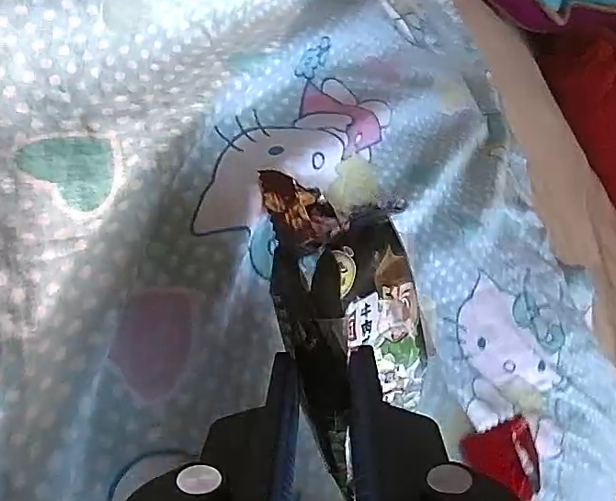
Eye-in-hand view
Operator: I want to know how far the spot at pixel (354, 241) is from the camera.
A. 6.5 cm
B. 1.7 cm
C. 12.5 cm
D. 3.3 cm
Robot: C
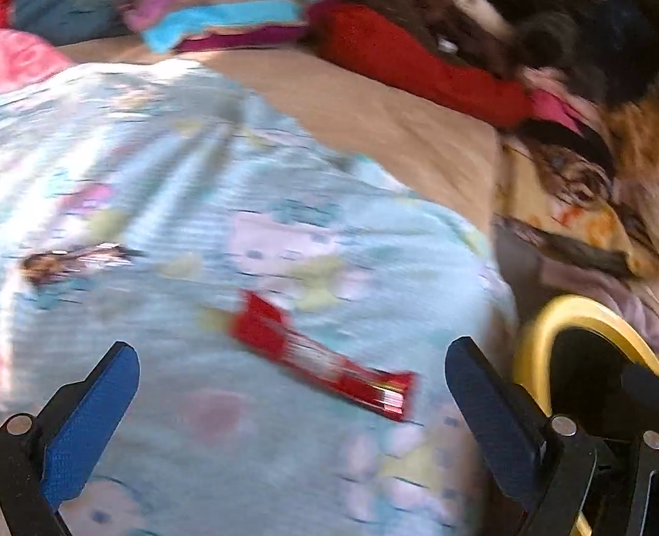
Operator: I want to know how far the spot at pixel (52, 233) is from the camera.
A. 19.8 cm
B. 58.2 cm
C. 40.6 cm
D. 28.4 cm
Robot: A
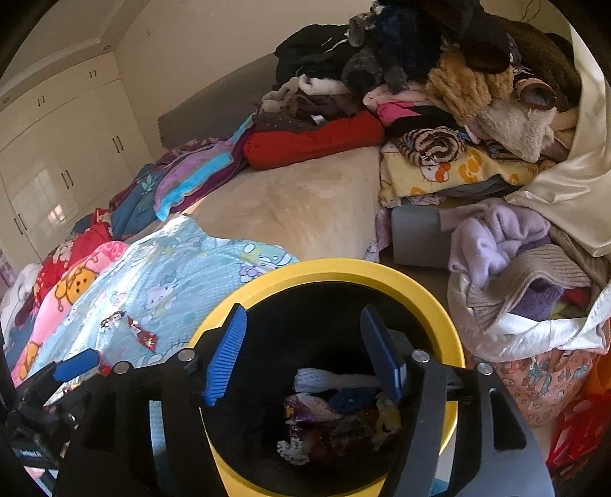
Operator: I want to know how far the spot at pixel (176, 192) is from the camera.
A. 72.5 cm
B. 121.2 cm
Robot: A
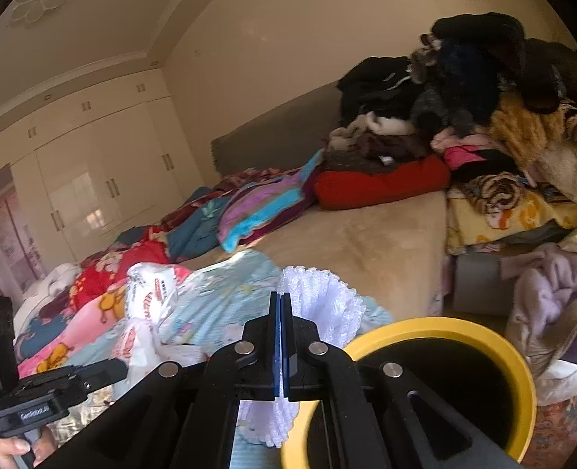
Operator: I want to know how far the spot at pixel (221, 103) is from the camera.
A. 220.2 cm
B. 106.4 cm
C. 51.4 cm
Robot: A
